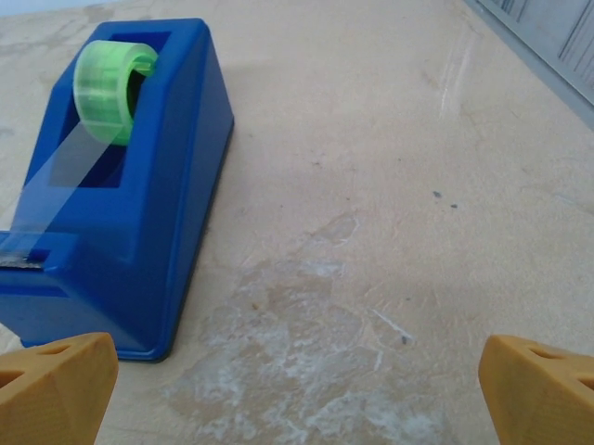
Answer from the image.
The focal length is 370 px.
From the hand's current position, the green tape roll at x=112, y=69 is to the left.
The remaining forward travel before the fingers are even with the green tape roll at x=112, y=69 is 8 cm.
